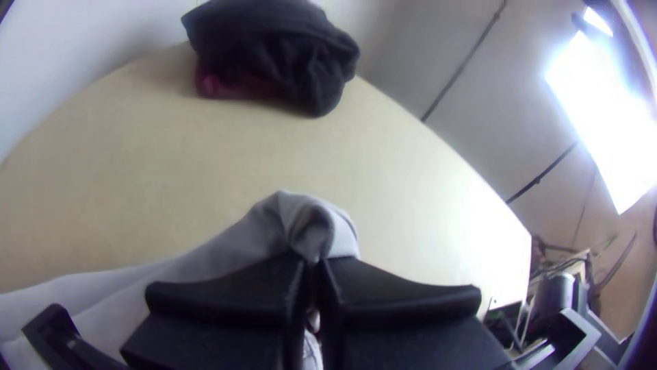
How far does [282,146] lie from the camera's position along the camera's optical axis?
10.03 inches

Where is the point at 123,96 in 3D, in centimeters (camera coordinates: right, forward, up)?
(-26.8, 23.6, 13.2)

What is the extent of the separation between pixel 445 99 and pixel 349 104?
3.290ft

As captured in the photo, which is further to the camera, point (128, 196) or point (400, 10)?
point (400, 10)

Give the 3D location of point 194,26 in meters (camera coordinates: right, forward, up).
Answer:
(-0.161, 0.236, 0.223)

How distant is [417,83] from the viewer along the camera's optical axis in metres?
1.161

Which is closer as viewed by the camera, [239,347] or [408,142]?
[239,347]

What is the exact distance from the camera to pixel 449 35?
889mm

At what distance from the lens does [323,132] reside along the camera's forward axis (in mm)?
284

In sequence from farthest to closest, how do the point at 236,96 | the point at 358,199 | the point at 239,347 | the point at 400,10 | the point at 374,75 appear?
the point at 374,75
the point at 400,10
the point at 236,96
the point at 358,199
the point at 239,347

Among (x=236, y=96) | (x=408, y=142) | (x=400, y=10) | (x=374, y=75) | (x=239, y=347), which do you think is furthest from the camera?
(x=374, y=75)

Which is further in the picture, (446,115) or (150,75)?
(446,115)

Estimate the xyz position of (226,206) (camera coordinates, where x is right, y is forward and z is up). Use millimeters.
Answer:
(-77, 202, -15)

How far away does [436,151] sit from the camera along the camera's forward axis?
0.337 m

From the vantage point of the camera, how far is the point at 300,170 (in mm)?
244

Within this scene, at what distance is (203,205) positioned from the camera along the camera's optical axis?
0.196m

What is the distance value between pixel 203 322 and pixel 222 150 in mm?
217

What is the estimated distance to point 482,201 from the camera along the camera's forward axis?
12.14 inches

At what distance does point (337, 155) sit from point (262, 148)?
0.085m

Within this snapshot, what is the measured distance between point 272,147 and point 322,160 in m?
0.057

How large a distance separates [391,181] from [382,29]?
1.322 metres

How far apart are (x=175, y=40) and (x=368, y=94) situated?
1.549 ft

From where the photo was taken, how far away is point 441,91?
3.490ft
